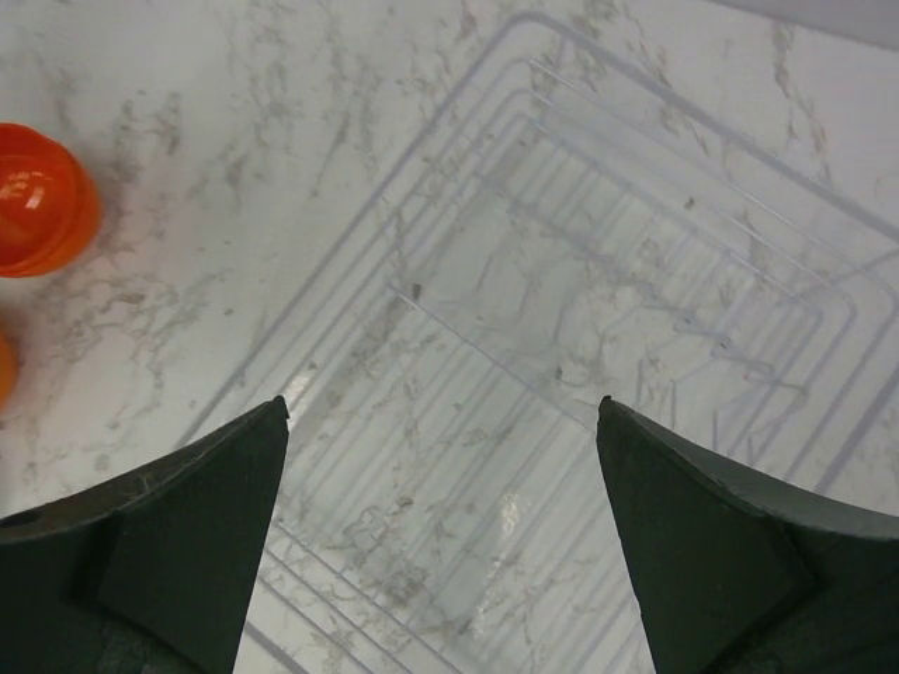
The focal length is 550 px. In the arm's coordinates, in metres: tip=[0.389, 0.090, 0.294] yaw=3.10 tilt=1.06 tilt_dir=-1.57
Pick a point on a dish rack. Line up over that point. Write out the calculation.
Dish rack: pixel (576, 242)
Going straight down, the gripper lands at: (466, 433)
Gap right in the picture ≈ 0.089 m
Gap up in the picture ≈ 0.149 m
Picture right, in the arm's axes = (cos(yaw), sin(yaw)) = (cos(3.10), sin(3.10)) = (-0.999, 0.042)
Picture up, in the arm's axes = (-sin(yaw), cos(yaw)) = (-0.042, -0.999)
Move = gap right × picture right + gap up × picture up = 0.089 × (-0.999, 0.042) + 0.149 × (-0.042, -0.999) = (-0.095, -0.145) m
New position = tip + move = (0.389, 0.090) + (-0.095, -0.145) = (0.294, -0.055) m
Distance to move = √((-0.095)² + (-0.145)²) = 0.173 m
Lined up already (within 0.02 m)? 0.173 ≥ 0.02, so no
